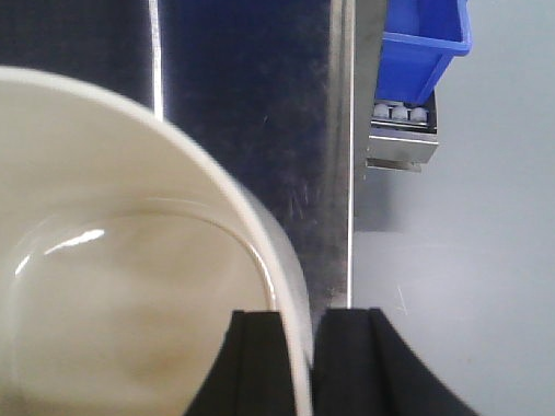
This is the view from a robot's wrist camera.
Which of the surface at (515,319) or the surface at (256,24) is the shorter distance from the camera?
Should be the surface at (256,24).
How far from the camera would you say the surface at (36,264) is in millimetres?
Estimated at 195 millimeters.
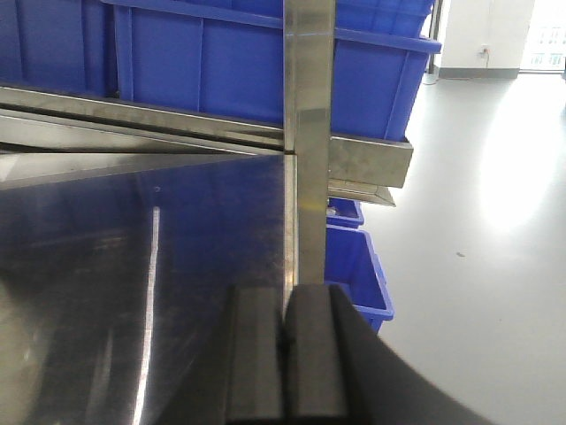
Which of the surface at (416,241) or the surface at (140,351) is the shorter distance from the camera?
Should be the surface at (140,351).
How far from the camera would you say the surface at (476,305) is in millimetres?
Estimated at 1729 millimeters.
